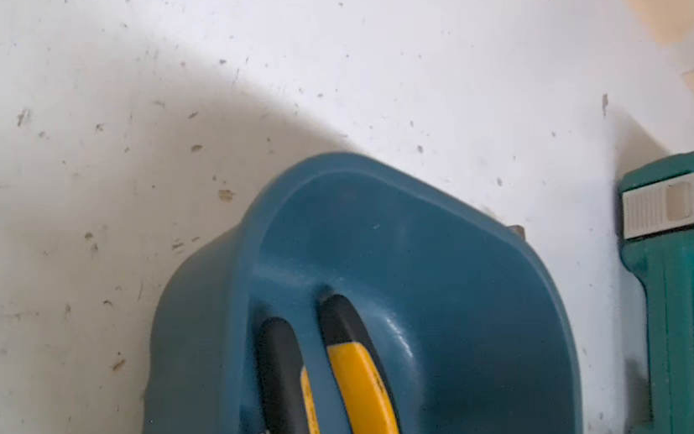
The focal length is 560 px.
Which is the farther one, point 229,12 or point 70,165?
point 229,12

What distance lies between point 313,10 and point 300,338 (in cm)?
14.1

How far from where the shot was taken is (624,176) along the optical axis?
1.567 ft

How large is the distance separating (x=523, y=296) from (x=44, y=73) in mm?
188

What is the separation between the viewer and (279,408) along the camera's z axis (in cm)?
19.7

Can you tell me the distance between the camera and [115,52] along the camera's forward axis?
0.641 feet

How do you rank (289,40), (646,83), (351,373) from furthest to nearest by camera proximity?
(646,83) → (289,40) → (351,373)

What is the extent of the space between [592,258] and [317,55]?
0.821ft

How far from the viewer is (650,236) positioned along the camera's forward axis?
0.453 meters

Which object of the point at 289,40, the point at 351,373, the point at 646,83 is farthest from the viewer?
the point at 646,83

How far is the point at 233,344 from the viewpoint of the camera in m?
0.125

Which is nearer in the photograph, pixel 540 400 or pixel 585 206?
pixel 540 400

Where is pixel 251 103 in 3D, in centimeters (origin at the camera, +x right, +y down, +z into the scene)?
(-4.0, -4.3, 23.9)

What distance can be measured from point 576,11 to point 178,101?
36.0 centimetres

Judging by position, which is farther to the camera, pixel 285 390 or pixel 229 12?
pixel 229 12

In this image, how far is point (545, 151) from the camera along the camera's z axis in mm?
416

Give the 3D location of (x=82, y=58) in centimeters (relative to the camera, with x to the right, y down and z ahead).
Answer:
(-8.9, -5.1, 18.5)

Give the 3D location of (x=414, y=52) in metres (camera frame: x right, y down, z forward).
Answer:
(0.029, -0.076, 0.334)

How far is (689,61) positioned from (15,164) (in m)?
0.635

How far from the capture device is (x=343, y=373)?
23.0cm

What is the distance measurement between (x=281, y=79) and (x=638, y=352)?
333 mm

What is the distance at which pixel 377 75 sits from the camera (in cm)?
30.6

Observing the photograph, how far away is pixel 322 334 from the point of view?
0.233m
